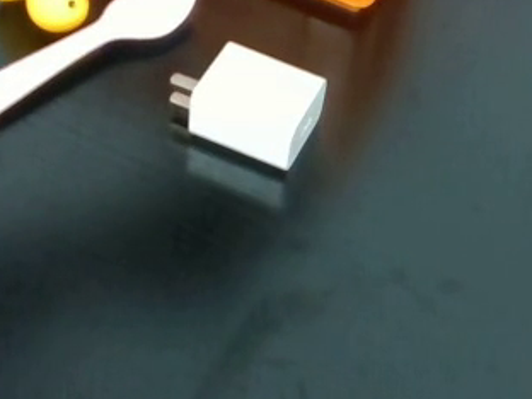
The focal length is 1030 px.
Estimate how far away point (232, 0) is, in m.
0.589
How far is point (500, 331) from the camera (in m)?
0.478
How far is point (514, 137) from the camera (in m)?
0.565
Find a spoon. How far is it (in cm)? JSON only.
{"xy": [144, 14], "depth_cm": 55.0}
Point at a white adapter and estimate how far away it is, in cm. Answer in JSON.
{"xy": [254, 104], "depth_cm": 49.9}
